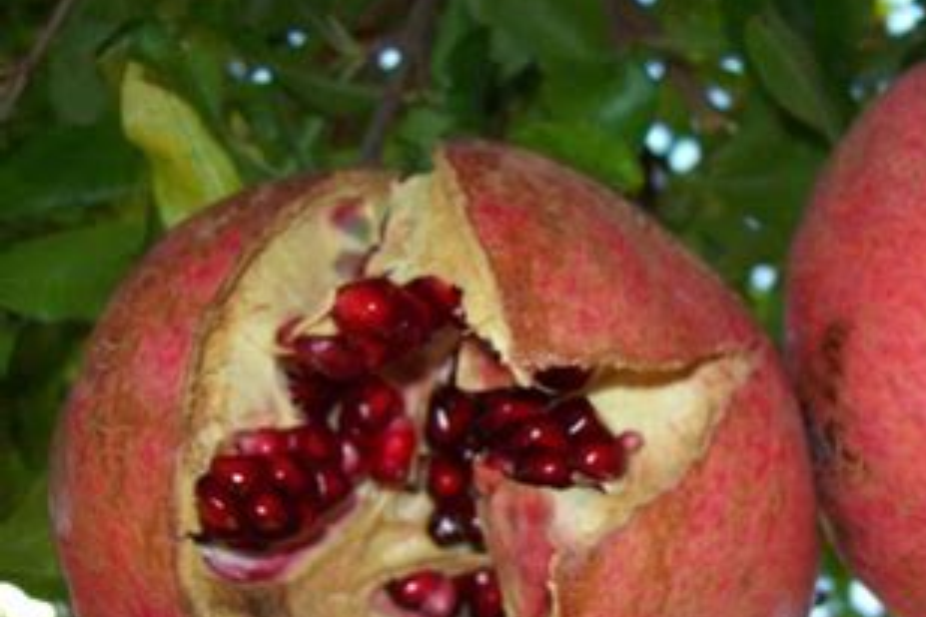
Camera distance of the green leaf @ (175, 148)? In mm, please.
397mm

